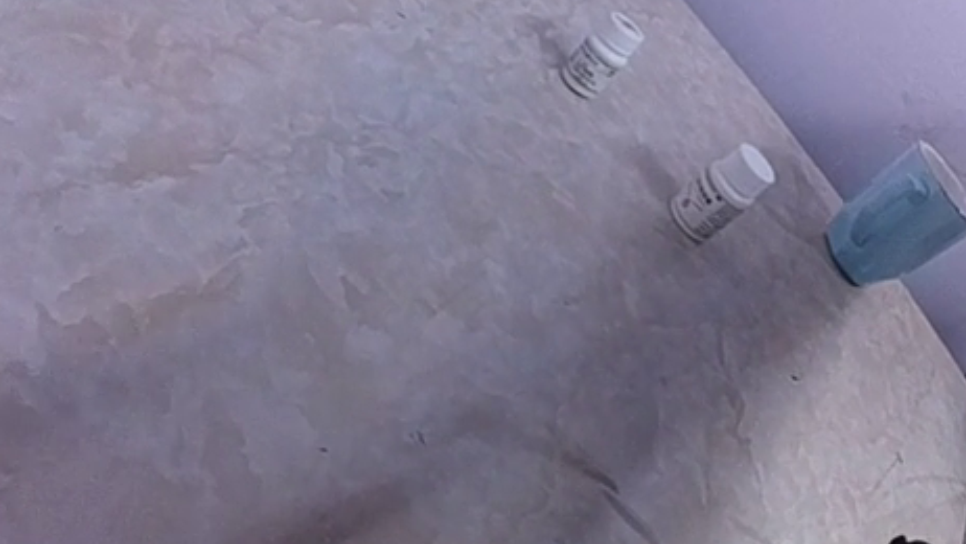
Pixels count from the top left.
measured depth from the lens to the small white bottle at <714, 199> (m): 0.42
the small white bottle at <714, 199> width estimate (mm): 33
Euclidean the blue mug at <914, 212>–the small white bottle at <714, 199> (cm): 20
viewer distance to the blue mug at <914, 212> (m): 0.51
